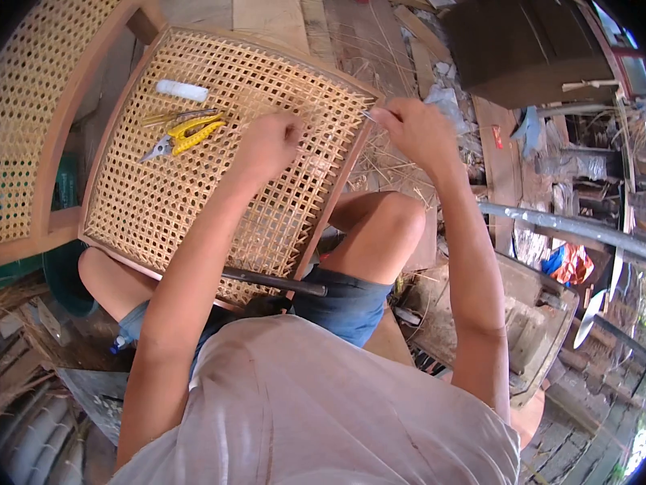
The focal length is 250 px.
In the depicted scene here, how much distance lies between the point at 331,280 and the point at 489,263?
0.948 feet

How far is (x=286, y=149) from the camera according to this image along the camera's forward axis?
30.0 centimetres

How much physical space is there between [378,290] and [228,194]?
0.315m

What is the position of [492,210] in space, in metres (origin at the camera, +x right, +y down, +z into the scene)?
(0.744, -0.152, 0.903)

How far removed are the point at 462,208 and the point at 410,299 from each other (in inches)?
42.00

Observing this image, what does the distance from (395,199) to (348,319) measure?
0.791 ft

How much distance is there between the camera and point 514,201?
1163 millimetres

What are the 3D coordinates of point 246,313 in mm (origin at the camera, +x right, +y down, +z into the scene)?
(-140, 128, 427)

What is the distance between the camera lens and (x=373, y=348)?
975mm

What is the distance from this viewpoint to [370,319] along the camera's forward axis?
1.583 ft

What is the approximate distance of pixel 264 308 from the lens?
1.430 feet

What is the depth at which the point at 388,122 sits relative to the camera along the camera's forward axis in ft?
0.951

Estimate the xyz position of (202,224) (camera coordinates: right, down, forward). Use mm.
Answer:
(-136, -21, 257)

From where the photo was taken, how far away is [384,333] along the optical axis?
1.002 m

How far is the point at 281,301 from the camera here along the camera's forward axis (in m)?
0.443

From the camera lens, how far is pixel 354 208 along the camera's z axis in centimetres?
54.9

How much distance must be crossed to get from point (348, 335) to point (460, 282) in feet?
0.845
